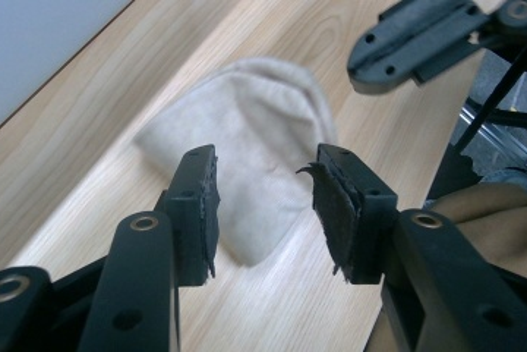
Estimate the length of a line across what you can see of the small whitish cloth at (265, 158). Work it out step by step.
Real span ≈ 9.6 cm
Opposite edges: (200, 81), (307, 207)
Span in pixels = √((307 − 200)² + (207 − 81)²) = 165 px
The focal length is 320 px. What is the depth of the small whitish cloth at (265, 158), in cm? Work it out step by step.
Distance = focal length × real span / span in pixels = 320 × 9.6 / 165 = 18.6 cm
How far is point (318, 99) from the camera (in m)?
0.202
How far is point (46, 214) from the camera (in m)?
0.148
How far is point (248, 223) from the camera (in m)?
0.174
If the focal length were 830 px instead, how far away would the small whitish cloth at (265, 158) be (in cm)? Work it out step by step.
Distance = focal length × real span / span in pixels = 830 × 9.6 / 165 = 48.3 cm
